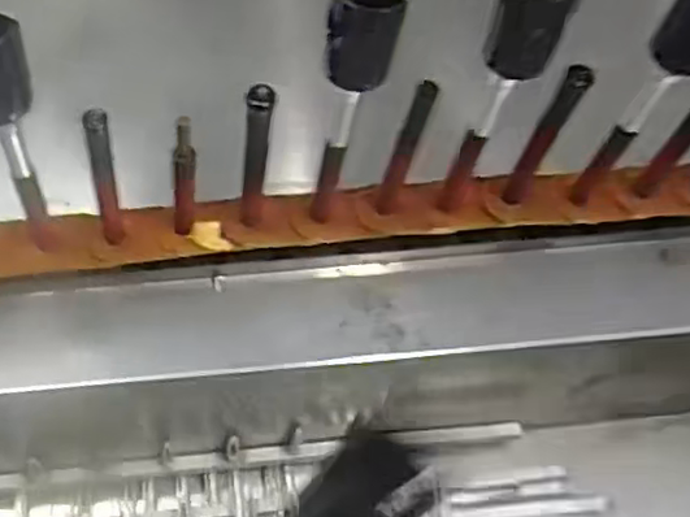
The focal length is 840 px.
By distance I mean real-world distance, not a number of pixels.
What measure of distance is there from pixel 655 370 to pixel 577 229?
22.8 centimetres

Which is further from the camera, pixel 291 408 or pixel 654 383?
pixel 654 383

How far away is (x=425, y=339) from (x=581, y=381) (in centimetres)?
16.1

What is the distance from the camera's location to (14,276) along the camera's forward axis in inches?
23.28

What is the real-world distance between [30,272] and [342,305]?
240 mm

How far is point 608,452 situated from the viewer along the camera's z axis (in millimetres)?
784

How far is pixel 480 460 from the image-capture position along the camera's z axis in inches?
30.34

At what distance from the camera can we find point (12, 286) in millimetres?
597

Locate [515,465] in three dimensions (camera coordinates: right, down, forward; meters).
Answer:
(0.147, 0.184, 0.768)

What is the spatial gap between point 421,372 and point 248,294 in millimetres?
194

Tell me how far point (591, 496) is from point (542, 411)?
0.084 m

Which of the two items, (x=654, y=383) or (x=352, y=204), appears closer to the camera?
(x=352, y=204)

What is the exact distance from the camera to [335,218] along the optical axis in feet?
2.102

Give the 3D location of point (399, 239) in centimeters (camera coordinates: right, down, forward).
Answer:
(3.9, -1.4, 65.3)

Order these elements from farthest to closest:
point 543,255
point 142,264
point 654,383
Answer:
point 654,383
point 543,255
point 142,264

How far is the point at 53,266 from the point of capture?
59.9 cm

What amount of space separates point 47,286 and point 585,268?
423 millimetres

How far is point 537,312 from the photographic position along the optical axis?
702mm

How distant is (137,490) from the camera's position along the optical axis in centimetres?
69.2

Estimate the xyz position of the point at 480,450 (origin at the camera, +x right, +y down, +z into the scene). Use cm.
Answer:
(11.7, 17.2, 77.0)

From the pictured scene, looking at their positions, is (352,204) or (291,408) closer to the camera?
(352,204)

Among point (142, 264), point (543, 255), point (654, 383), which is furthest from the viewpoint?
point (654, 383)

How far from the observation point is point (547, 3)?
0.487 meters
